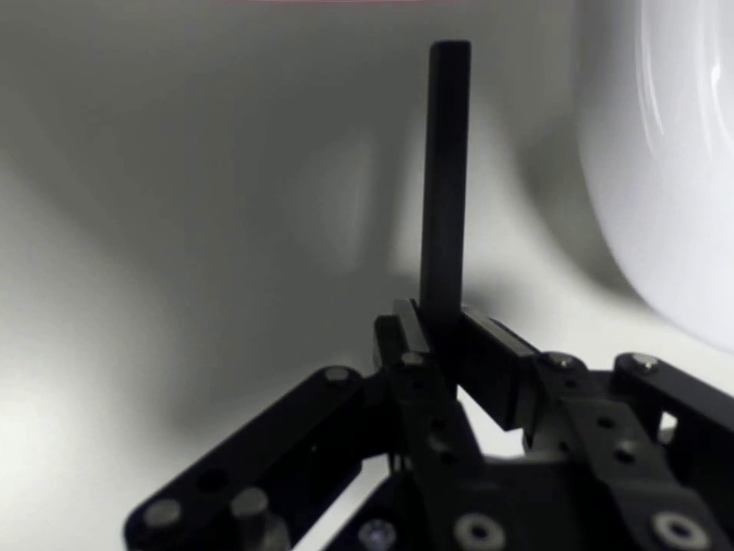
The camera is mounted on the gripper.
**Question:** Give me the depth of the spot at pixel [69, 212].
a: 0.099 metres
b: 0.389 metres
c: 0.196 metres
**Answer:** c

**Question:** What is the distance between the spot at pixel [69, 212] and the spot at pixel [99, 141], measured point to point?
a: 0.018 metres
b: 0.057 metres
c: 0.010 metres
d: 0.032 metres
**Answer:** d

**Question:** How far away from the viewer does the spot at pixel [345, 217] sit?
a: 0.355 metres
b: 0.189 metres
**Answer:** b

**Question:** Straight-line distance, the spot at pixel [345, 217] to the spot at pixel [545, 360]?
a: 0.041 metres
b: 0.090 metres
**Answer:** b

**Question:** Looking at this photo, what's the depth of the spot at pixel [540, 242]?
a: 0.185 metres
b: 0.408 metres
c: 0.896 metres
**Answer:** a

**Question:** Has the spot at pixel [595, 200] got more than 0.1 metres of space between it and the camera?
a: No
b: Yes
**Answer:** b

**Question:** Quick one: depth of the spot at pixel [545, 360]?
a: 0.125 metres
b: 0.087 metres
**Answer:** a

